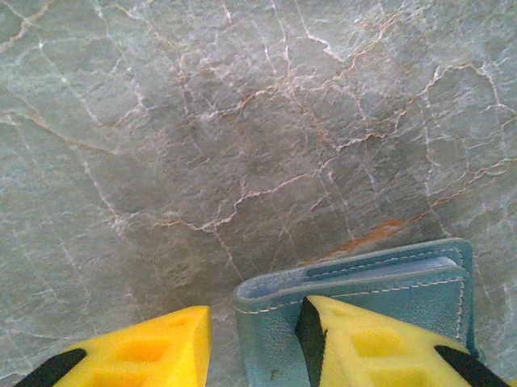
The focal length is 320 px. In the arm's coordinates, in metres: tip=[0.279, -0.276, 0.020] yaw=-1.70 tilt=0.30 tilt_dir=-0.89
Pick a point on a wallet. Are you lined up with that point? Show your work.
Wallet: pixel (417, 284)
Spot straight below the gripper: (258, 311)
Offset right in the picture ≈ 0.046 m
Offset up in the picture ≈ 0.007 m
Picture right, in the arm's axes = (cos(yaw), sin(yaw)) = (cos(-1.70), sin(-1.70)) = (-0.129, -0.992)
Picture up, in the arm's axes = (-sin(yaw), cos(yaw)) = (0.992, -0.129)
Move = offset right × picture right + offset up × picture up = 0.046 × (-0.129, -0.992) + 0.007 × (0.992, -0.129) = (0.001, -0.047) m
Target = tip + move = (0.279, -0.276) + (0.001, -0.047) = (0.280, -0.323) m
Length of the move = √(0.001² + (-0.047)²) = 0.047 m
Lined up (within 0.02 m)? 0.047 ≥ 0.02, so no
